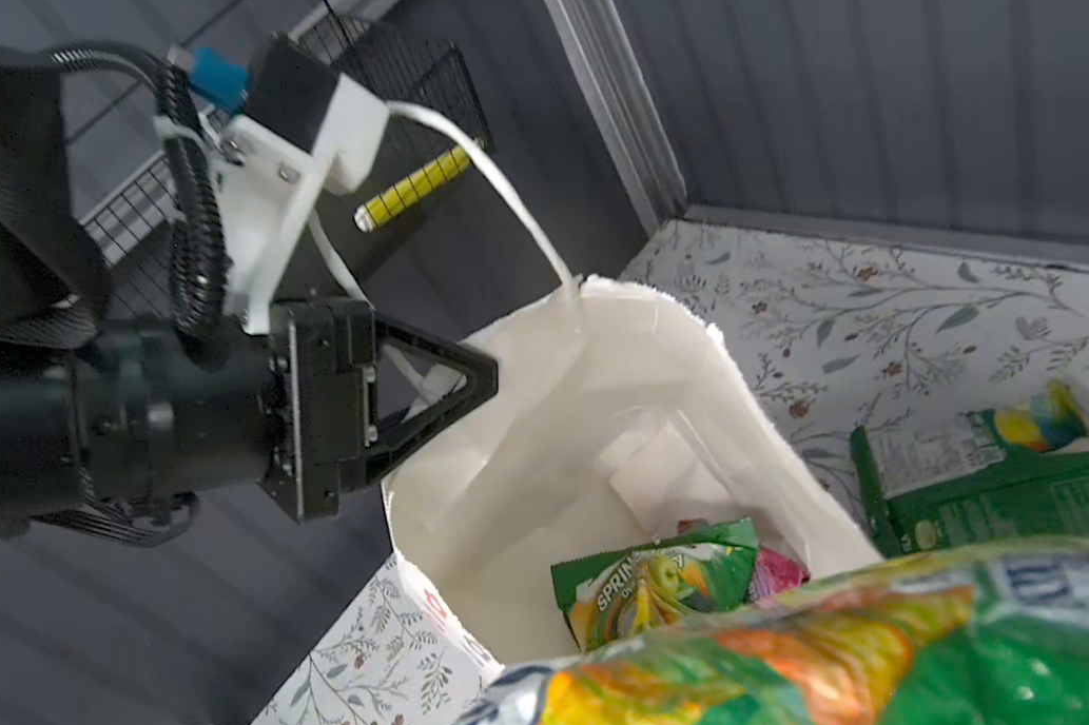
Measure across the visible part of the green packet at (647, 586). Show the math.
Actual span ≈ 12.6 cm
Opposite edges: (562, 611), (757, 555)
Apparent span = √((757 − 562)² + (611 − 555)²) = 203 px
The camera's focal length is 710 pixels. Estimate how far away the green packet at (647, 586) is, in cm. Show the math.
Distance = focal length × actual span ÷ apparent span = 710 × 12.6 ÷ 203 = 44.1 cm
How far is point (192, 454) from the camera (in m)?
0.224
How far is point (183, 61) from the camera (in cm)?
23.0
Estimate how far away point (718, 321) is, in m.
0.685
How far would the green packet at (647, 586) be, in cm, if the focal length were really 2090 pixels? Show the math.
Distance = focal length × actual span ÷ apparent span = 2090 × 12.6 ÷ 203 = 129.7 cm
